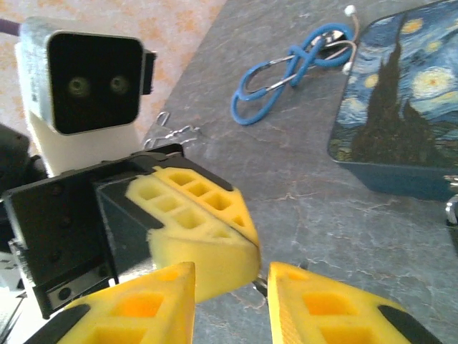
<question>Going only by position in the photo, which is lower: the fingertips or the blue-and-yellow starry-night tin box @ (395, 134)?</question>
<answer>the fingertips</answer>
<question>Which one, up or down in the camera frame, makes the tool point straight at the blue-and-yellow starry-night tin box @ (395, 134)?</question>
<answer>up</answer>
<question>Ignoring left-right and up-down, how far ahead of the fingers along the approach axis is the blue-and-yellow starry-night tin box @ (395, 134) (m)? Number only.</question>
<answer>0.106</answer>
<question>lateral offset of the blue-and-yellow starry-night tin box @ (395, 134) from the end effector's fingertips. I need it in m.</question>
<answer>right by 0.107</answer>
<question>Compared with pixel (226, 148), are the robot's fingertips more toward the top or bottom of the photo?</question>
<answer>bottom</answer>
